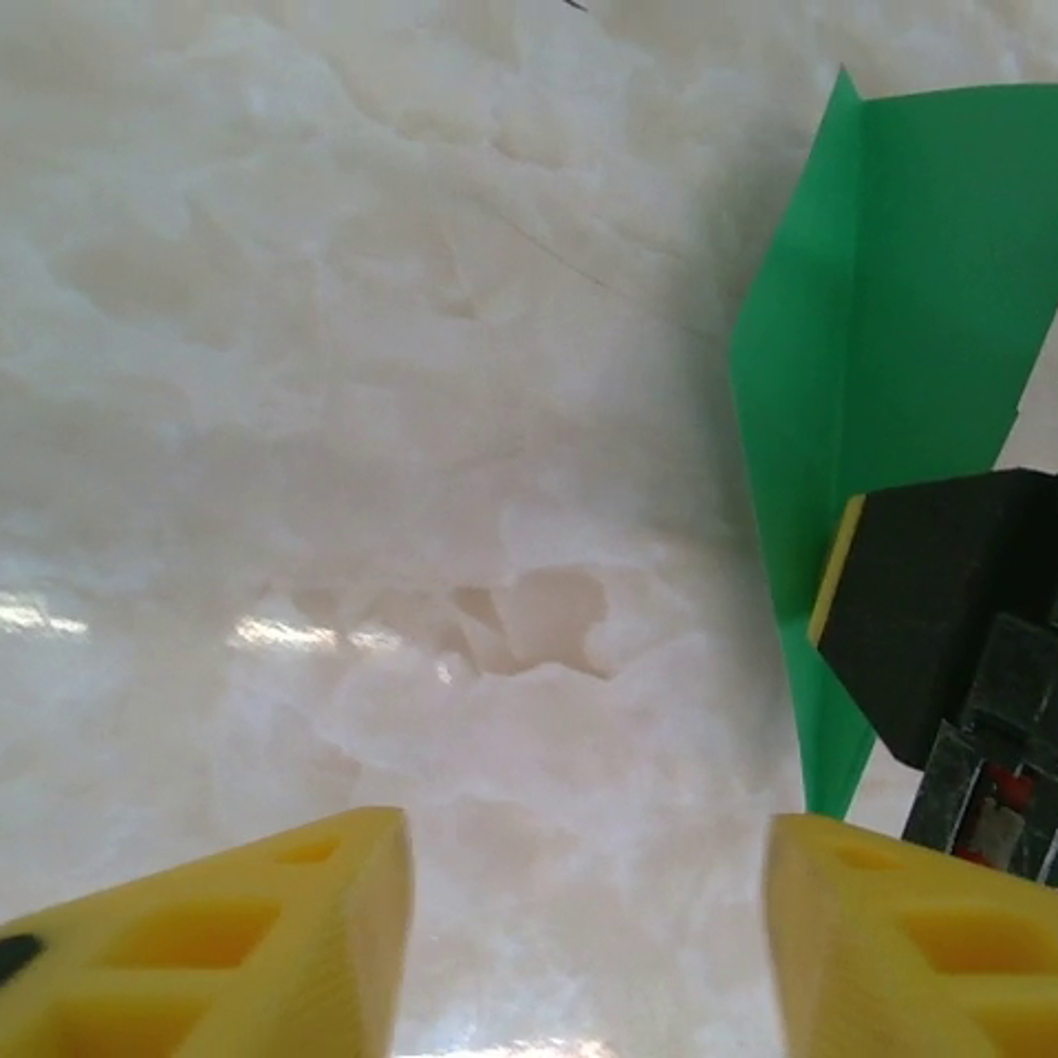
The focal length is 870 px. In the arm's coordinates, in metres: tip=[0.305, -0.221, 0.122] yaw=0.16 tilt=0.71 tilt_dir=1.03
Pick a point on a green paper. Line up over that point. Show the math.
Green paper: at (909, 287)
Going straight down, the gripper lands at: (345, 718)
Error right in the image: about 0.121 m
Error up in the image: about 0.102 m
Image right, in the arm's axes = (cos(yaw), sin(yaw)) = (cos(0.16), sin(0.16)) = (0.987, 0.159)
Image up, in the arm's axes = (-sin(yaw), cos(yaw)) = (-0.159, 0.987)
Move = error right * image right + error up * image up = 0.121 * (0.987, 0.159) + 0.102 * (-0.159, 0.987) = (0.103, 0.120) m
Goal = tip + move = (0.305, -0.221) + (0.103, 0.120) = (0.408, -0.101) m
Distance to move = sqrt(0.103^2 + 0.120^2) = 0.158 m
Lined up before the move (within 0.02 m)? 0.158 >= 0.02, so no
